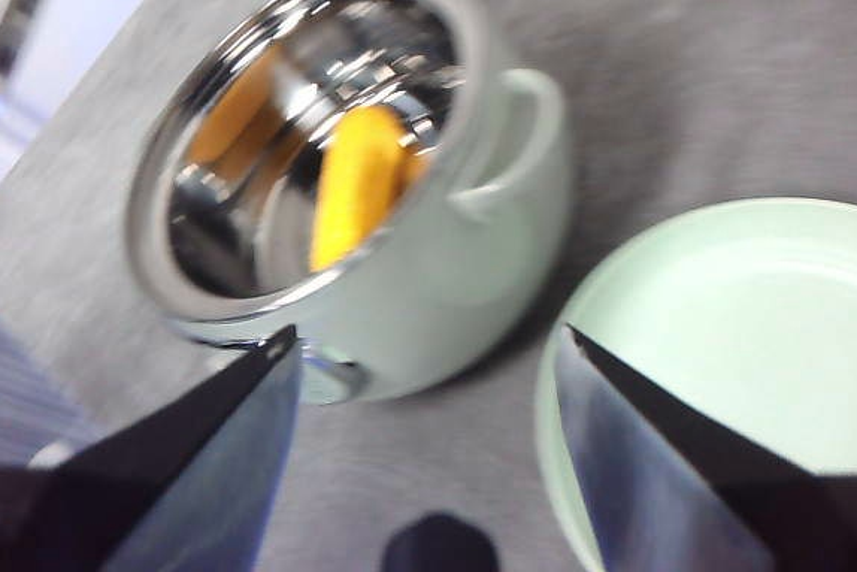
- approach-axis distance from the fingertips to the plate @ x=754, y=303 (centimetres): 16.4
- the plate horizontal offset from tool tip (centimetres; positive means left): -15.2
